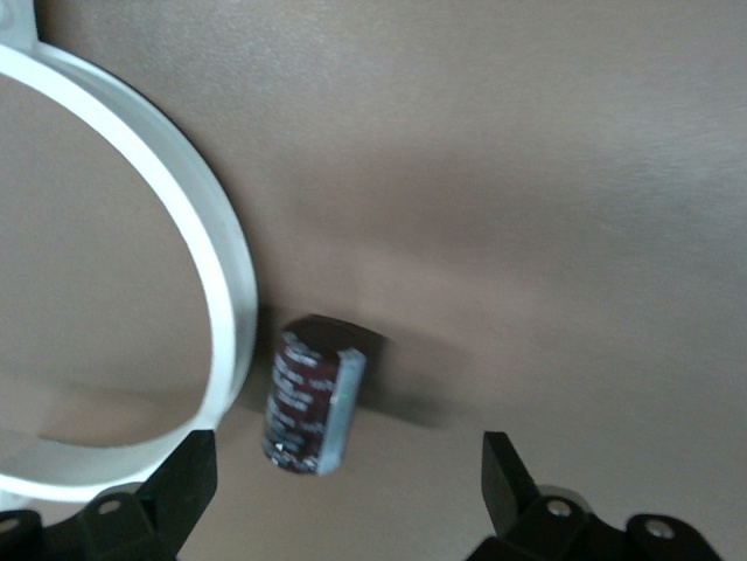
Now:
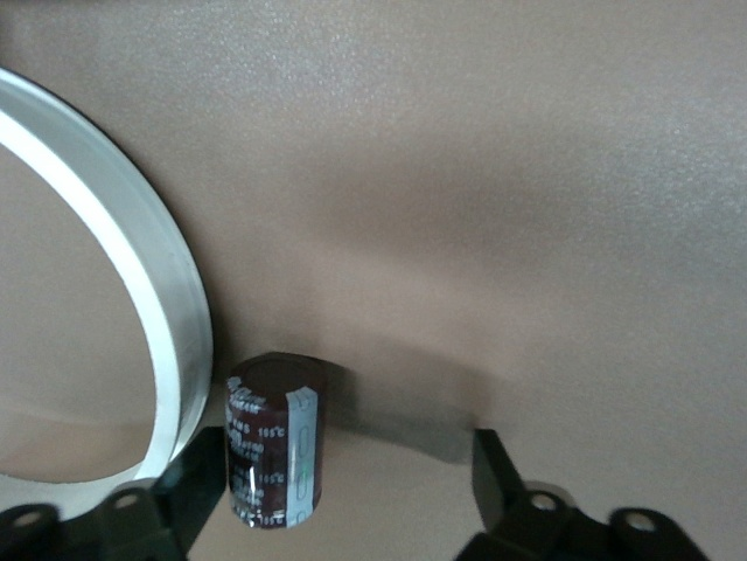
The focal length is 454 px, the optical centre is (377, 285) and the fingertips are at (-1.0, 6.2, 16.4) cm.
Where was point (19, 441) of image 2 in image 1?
[69, 408]
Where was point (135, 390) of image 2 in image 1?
[184, 356]
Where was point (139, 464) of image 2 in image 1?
[185, 425]
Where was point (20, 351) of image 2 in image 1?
[74, 320]
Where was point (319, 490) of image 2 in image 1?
[346, 446]
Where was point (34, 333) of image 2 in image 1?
[88, 303]
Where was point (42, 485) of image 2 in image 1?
[89, 450]
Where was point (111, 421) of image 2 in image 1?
[159, 385]
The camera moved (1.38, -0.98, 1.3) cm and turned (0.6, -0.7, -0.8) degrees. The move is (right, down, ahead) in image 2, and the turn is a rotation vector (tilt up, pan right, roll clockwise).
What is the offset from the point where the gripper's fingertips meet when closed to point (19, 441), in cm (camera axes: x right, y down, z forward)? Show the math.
Same point in image 1: (69, 408)
Lens distortion: small
Corrected for the turn = (69, 408) rotated by (-0.6, 0.7, 0.8) degrees = (74, 408)
Parallax in x = 74 - 19 = 55 px
Pixels from centre = 74 - 377 = -303 px
Depth = (focal length · move right - pixels from centre · move ahead) / parallax = (454 · 1.38 - (-303) · 1.3) / 55 = (626.52 - (-393.9)) / 55 = 1020.42 / 55 = 18.6 cm
Right of the camera ≈ -14.9 cm
Down from the camera ≈ 6.4 cm
Offset = (right, down, depth) - fingertips = (-14.9, 6.4, 18.6) - (-1.0, 6.2, 16.4) = (-13.9, 0.2, 2.2) cm
Between the fingers? no
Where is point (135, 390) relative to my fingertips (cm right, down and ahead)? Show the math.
Same point in image 1: (184, 356)
Lens distortion: small
Corrected for the turn = (184, 356) rotated by (-0.6, 0.7, 0.8) degrees = (189, 358)
Parallax in x = 189 - 135 = 54 px
Pixels from centre = 189 - 377 = -188 px
Depth = (focal length · move right - pixels from centre · move ahead) / parallax = (454 · 1.38 - (-188) · 1.3) / 54 = (626.52 - (-244.4)) / 54 = 870.92 / 54 = 16.1 cm
Right of the camera = (x - centre x) · depth / focal length = (135 - 377) · 16.1 / 454 = -8.6 cm
Down from the camera = (y - centre y) · depth / focal length = (390 - 285) · 16.1 / 454 = 3.7 cm
Offset = (right, down, depth) - fingertips = (-8.6, 3.7, 16.1) - (-1.0, 6.2, 16.4) = (-7.6, -2.5, -0.3) cm
Between the fingers? no
